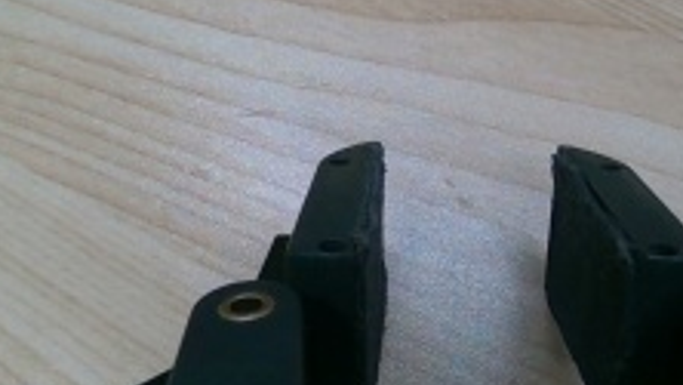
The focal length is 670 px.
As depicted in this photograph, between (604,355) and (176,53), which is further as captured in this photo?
(176,53)

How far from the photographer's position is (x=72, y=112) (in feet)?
0.43

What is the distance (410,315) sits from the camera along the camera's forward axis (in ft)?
0.35

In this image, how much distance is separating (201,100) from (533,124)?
0.06 metres

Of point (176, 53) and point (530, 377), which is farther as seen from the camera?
point (176, 53)

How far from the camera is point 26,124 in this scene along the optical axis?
0.429ft

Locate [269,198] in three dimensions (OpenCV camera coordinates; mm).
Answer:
(-12, 1, 119)

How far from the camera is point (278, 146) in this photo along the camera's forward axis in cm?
12.4

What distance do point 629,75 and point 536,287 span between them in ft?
0.16

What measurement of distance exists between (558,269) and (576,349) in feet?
0.05

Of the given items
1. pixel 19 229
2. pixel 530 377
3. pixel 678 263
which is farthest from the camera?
pixel 19 229

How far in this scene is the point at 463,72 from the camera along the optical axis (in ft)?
0.42

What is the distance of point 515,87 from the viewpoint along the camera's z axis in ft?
0.41

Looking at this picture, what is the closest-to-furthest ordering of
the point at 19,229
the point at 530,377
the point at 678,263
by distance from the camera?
the point at 678,263, the point at 530,377, the point at 19,229

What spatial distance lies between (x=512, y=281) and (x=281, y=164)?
0.05m

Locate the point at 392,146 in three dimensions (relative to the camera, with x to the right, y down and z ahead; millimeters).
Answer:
(10, -8, 122)

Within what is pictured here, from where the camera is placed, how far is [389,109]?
126 mm

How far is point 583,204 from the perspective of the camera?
8.1 cm

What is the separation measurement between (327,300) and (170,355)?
0.04 meters

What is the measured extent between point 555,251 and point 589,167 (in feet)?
0.06

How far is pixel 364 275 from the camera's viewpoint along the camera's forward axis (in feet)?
0.24

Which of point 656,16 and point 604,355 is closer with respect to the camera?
point 604,355

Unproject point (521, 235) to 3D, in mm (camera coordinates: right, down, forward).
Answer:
(31, 7, 111)
